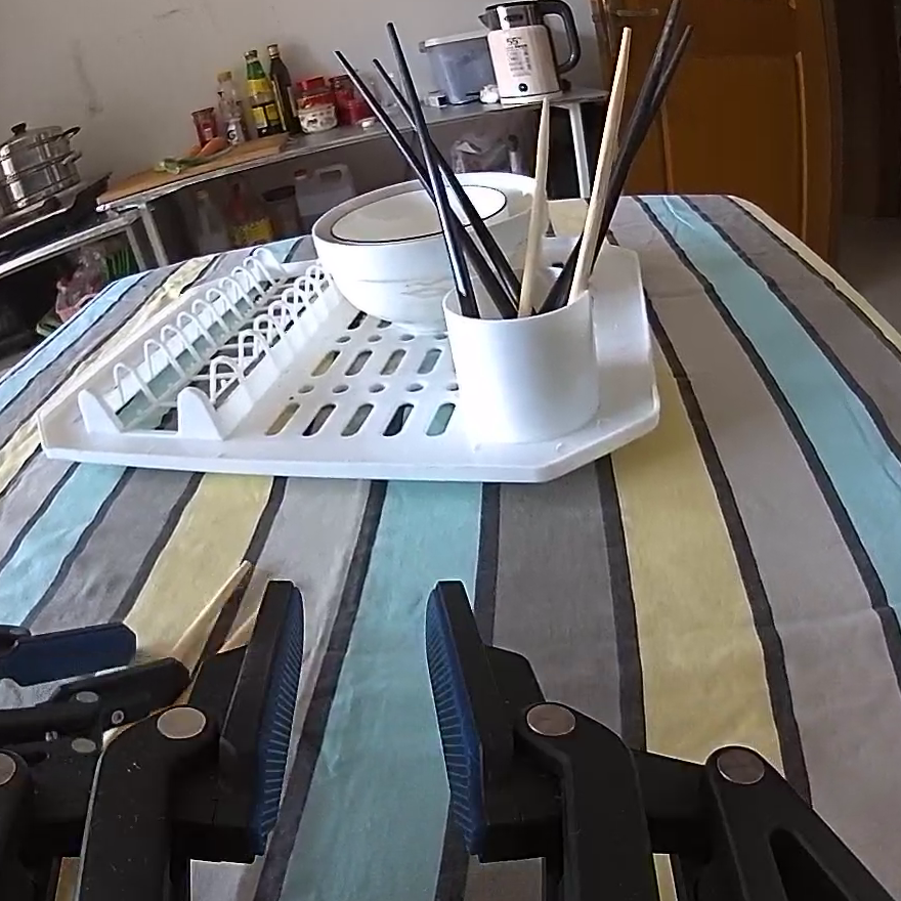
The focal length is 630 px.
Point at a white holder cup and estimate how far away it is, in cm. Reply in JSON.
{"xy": [525, 373], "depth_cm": 25.8}
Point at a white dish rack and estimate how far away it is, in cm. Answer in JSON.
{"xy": [269, 373], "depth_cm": 38.5}
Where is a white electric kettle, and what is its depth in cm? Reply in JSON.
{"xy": [519, 36], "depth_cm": 111.8}
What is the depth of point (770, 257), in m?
0.407
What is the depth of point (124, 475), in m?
0.351
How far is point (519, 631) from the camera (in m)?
0.209
